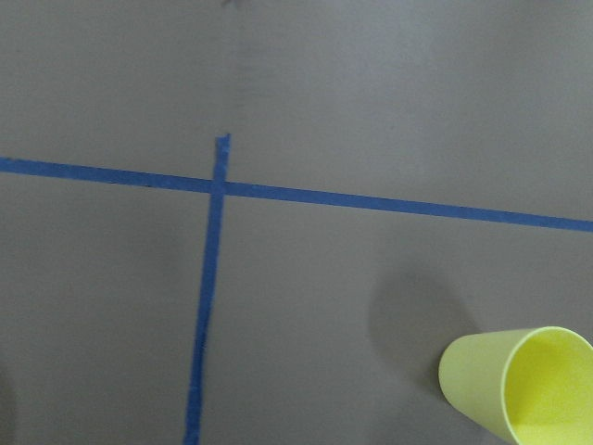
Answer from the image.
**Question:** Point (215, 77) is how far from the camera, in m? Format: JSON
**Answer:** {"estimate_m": 0.325}

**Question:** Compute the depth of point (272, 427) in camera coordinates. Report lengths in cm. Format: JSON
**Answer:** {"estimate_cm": 28.9}

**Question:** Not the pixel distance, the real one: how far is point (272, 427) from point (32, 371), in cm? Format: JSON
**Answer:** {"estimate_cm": 15.5}

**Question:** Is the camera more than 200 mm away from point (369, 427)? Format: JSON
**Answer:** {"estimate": true}

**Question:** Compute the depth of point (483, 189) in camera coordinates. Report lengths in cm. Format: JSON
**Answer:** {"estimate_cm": 36.5}

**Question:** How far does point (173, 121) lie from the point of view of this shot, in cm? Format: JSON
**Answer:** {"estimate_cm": 31.2}

